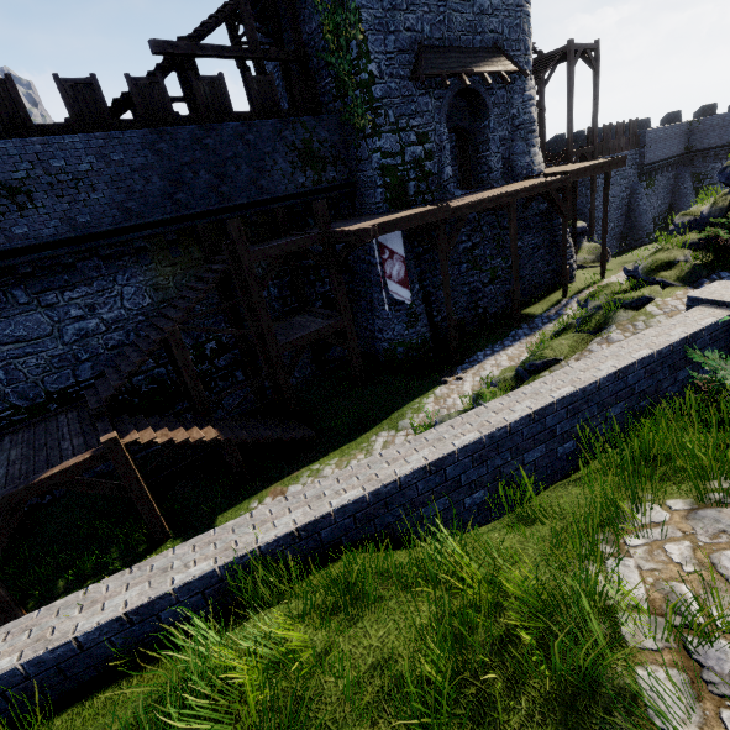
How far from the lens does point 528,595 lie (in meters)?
2.64

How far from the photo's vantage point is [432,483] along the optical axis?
441cm

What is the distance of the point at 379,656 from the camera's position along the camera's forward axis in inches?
97.1

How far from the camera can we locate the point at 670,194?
119 ft

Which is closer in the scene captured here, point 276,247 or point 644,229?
point 276,247

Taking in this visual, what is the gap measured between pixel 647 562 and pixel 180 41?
17.9m

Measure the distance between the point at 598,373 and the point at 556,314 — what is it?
47.3 ft

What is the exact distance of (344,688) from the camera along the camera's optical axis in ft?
8.08

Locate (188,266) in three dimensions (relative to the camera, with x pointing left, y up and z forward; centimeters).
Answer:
(626, 353, 1419)

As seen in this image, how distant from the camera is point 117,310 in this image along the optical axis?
13196mm

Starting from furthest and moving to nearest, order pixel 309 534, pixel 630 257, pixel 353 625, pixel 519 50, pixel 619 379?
1. pixel 630 257
2. pixel 519 50
3. pixel 619 379
4. pixel 309 534
5. pixel 353 625

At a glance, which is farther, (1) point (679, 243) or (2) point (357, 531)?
(1) point (679, 243)

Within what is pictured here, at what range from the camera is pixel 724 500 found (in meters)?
3.09

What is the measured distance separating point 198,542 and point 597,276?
24796 millimetres

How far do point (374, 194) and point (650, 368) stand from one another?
13.4 meters

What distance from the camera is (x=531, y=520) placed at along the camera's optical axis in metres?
3.91

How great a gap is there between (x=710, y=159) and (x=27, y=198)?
165 ft

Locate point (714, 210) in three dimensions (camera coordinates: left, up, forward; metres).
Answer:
(-12.92, 5.70, 14.03)

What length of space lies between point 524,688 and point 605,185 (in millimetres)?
23003

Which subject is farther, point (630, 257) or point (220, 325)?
point (630, 257)

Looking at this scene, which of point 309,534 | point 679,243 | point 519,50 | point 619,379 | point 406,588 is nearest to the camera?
point 406,588

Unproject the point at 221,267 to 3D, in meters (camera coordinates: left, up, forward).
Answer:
(4.16, 2.86, 11.62)

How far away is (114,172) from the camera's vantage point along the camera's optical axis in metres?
11.9
